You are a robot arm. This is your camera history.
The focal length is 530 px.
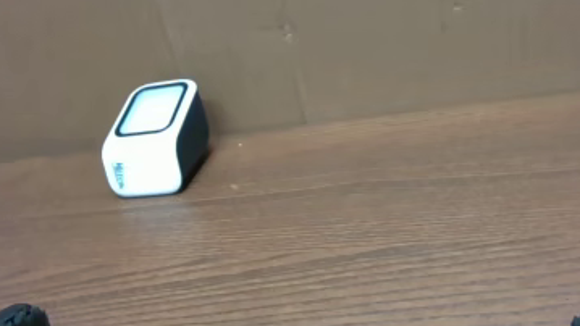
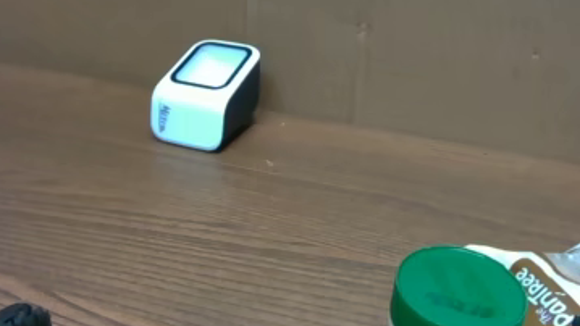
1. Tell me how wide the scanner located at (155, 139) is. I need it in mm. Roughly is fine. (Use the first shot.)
118
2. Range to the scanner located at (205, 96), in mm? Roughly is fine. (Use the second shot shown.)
554
